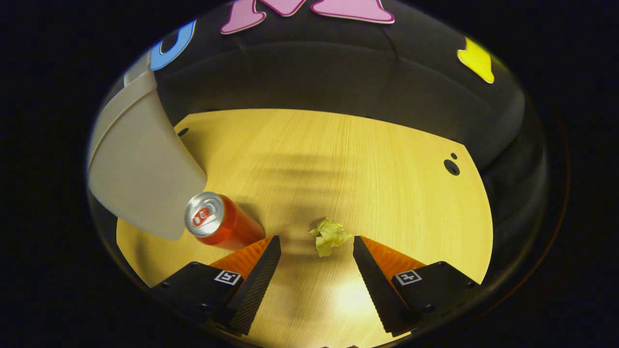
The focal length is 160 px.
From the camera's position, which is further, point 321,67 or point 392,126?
point 392,126

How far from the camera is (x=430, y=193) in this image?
0.26 metres

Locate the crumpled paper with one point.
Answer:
(330, 235)

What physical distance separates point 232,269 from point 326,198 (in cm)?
19.2

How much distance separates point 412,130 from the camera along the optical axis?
0.38 metres

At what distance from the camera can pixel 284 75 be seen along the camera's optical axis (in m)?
0.30

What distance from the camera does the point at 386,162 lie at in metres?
0.30

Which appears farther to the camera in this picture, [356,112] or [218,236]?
[356,112]

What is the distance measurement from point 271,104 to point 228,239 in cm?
43.8

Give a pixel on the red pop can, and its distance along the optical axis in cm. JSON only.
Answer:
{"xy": [219, 225], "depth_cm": 11.4}

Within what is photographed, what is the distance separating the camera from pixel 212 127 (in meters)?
0.38

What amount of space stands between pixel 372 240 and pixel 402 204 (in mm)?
155

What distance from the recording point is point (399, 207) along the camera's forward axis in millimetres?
239

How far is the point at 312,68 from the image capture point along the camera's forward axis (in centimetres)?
27.1

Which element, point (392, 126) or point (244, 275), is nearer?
point (244, 275)

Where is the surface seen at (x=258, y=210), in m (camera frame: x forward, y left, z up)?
(0.235, 0.085, -0.060)

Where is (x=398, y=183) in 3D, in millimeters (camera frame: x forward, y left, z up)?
(269, -172, -11)

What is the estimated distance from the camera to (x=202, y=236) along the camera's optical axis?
0.10 meters

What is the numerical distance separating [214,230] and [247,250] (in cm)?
3.6
